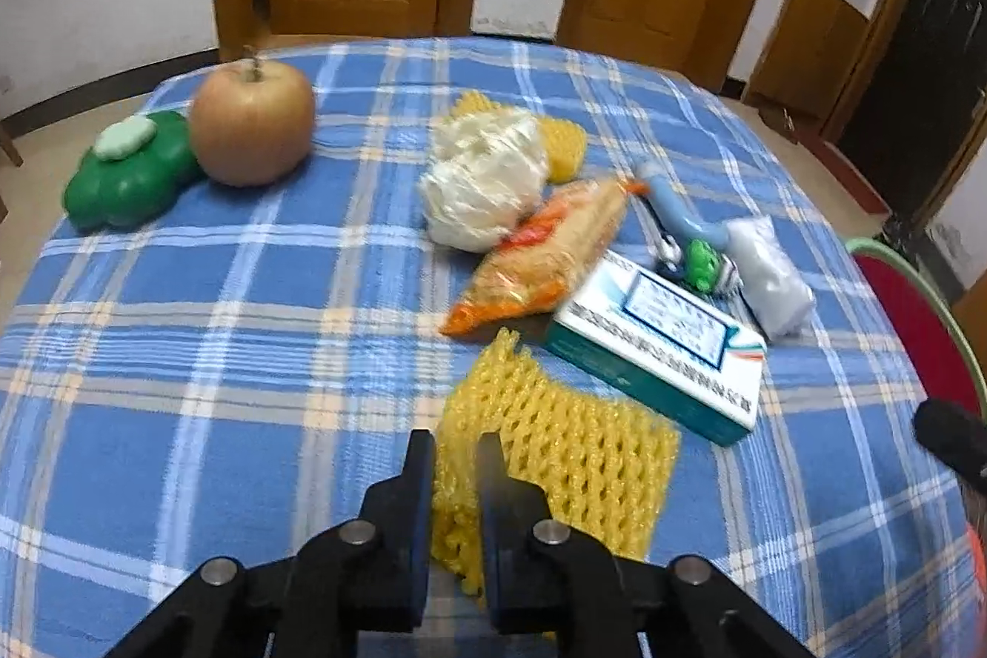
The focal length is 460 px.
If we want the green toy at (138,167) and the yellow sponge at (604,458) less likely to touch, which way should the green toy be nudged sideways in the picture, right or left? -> left
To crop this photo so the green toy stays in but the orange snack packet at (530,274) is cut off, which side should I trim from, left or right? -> right
